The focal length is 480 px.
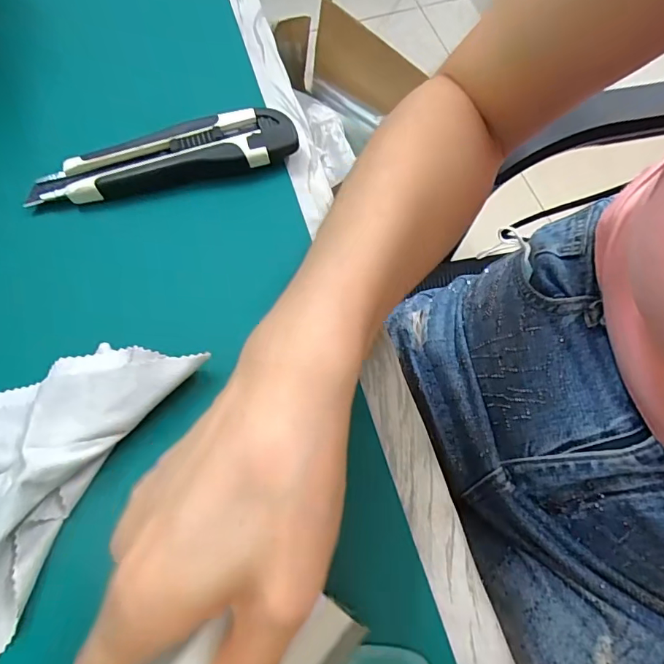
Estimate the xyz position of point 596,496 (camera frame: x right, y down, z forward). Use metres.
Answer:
(0.160, 0.099, 0.292)

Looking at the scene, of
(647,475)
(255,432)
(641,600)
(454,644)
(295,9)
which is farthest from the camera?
(295,9)

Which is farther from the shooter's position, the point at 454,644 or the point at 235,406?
the point at 454,644

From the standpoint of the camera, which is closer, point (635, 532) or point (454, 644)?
point (454, 644)

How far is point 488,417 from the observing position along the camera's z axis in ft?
1.14

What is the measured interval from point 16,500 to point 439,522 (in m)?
0.18

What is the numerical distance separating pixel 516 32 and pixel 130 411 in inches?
9.91

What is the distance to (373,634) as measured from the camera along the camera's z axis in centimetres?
19.9

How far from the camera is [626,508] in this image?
0.28 metres

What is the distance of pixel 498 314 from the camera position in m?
0.37

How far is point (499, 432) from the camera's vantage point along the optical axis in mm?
349

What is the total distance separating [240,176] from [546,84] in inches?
6.94

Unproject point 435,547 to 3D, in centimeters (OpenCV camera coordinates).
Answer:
(4.6, 9.6, 21.6)

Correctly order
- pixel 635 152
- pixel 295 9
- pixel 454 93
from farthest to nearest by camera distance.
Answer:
pixel 295 9
pixel 635 152
pixel 454 93

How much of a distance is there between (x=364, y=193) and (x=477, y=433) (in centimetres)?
20.7

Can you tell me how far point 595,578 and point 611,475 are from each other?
0.09 meters

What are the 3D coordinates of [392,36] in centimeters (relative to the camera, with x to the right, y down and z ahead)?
(19.5, -94.5, 154.3)

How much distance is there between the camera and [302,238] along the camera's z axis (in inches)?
12.19

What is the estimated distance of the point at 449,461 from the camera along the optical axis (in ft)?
1.23

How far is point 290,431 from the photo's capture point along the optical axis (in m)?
0.15

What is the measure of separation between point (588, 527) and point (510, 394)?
94 mm

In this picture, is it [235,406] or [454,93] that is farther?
[454,93]

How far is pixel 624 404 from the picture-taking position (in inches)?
11.39
